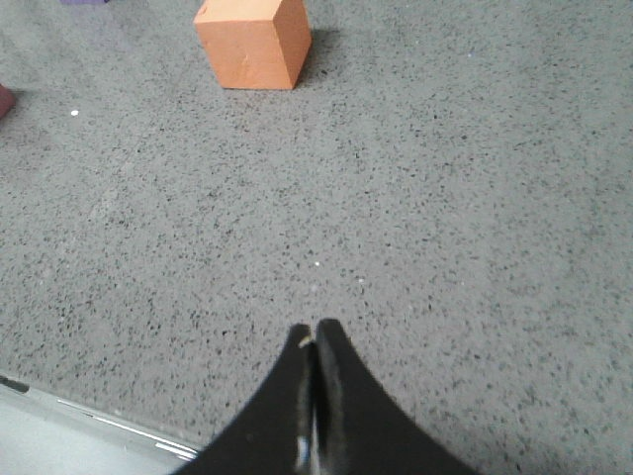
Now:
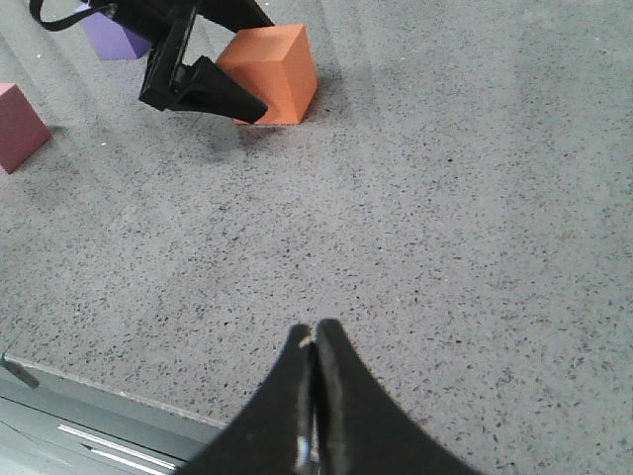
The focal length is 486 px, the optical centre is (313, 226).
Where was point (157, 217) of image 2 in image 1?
[141, 204]
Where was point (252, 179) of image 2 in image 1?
[244, 159]
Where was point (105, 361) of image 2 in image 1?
[96, 375]
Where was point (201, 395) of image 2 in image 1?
[201, 415]
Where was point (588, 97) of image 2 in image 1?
[618, 59]
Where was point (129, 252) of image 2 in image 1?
[112, 247]
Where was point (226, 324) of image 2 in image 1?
[224, 333]
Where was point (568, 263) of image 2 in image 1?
[596, 265]
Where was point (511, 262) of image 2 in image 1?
[534, 263]
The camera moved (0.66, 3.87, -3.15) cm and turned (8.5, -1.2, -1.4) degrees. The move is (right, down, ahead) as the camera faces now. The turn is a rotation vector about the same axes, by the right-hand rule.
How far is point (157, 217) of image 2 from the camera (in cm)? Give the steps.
In image 1: (141, 204)
Lens distortion: small
Without the rotation = (141, 204) rotated by (-8.5, 1.2, 1.4) degrees = (151, 272)
Parallax in y = 272 - 217 = 55 px
Pixels from centre = 272 - 226 = 46 px
Depth = (focal length * move down - pixels from centre * move ahead) / parallax = (486 * 3.87 - 46 * (-3.15)) / 55 = (1880.82 - (-144.9)) / 55 = 2025.72 / 55 = 36.8 cm
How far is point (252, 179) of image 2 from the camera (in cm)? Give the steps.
In image 1: (244, 159)
Lens distortion: small
Without the rotation = (244, 159) rotated by (-8.5, 1.2, 1.4) degrees = (256, 230)
Parallax in y = 230 - 179 = 51 px
Pixels from centre = 230 - 226 = 4 px
Depth = (focal length * move down - pixels from centre * move ahead) / parallax = (486 * 3.87 - 4 * (-3.15)) / 51 = (1880.82 - (-12.6)) / 51 = 1893.42 / 51 = 37.1 cm
